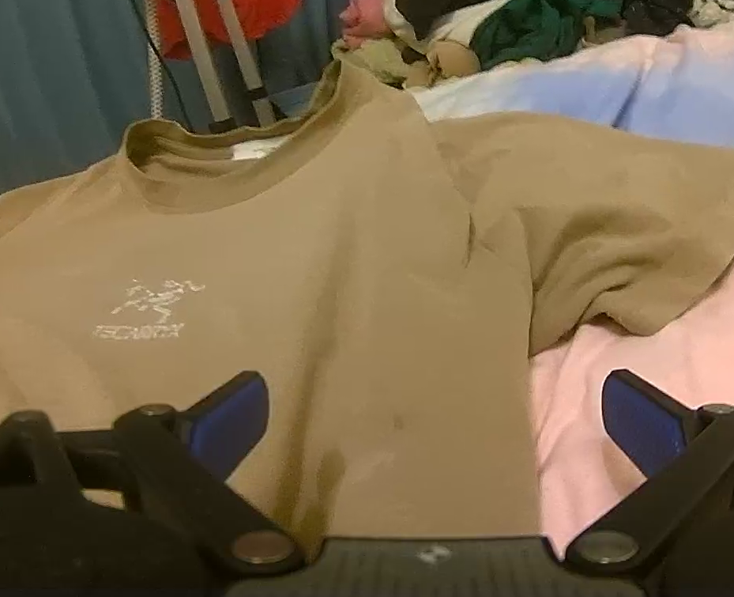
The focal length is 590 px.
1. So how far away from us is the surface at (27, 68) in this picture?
That's 1413mm.
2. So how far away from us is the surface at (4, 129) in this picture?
That's 1508mm.
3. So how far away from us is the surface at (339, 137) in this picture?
That's 385mm.
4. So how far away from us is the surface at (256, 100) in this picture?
That's 1137mm.
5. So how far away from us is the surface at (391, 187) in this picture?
That's 316mm.
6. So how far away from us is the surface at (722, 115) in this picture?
That's 324mm.
